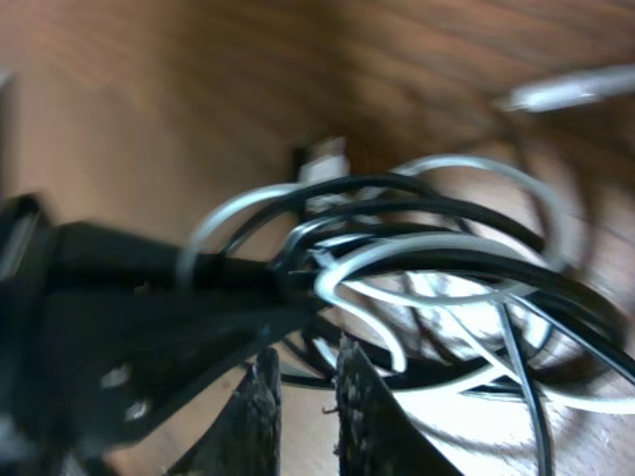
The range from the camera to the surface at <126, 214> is 28 cm.
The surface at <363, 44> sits 15 cm from the camera.
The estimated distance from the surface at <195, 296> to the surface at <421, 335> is 9 cm.
